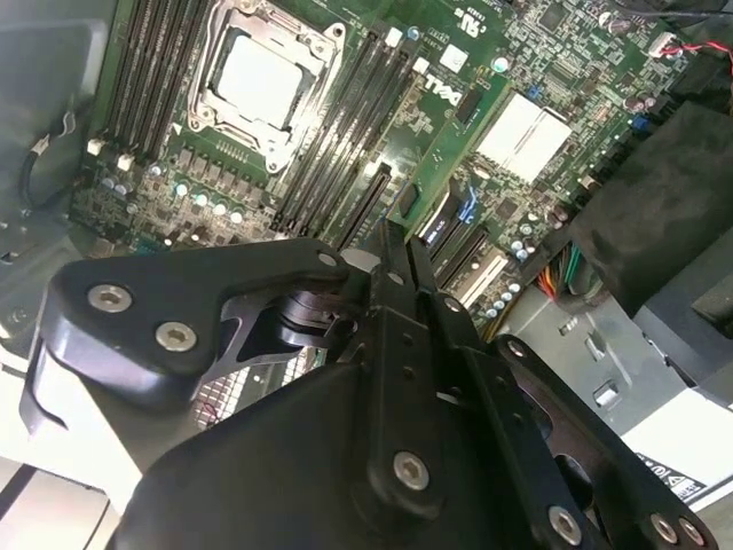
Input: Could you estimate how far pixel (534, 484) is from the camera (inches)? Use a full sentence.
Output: From the lens, pixel (534, 484) is about 2.8 in away.
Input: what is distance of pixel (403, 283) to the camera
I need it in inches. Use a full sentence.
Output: The distance between the lens and pixel (403, 283) is 5.0 in.
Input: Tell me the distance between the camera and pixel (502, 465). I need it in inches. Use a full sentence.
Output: The depth at pixel (502, 465) is 3.0 in.
